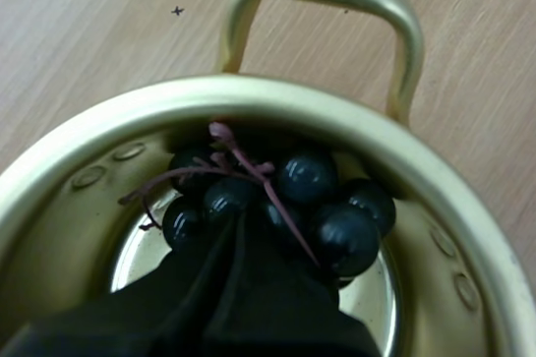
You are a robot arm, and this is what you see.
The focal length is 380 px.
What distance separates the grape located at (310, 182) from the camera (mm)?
108 mm

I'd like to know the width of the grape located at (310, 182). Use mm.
18 mm

